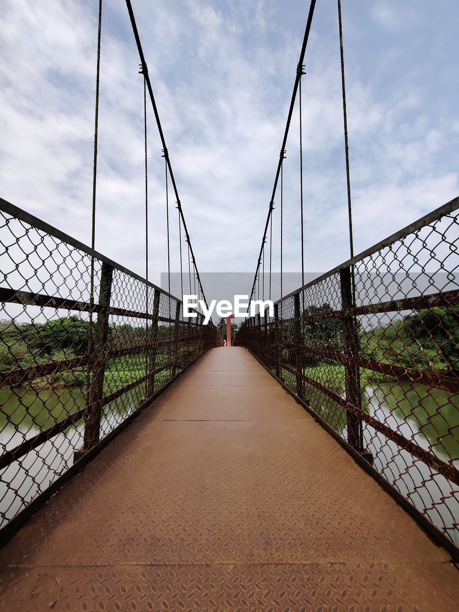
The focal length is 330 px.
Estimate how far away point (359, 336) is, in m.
1.88
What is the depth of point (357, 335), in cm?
186.9
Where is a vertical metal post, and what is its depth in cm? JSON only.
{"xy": [97, 365], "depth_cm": 188.6}
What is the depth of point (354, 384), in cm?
187.0
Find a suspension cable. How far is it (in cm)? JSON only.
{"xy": [147, 192], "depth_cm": 391.6}
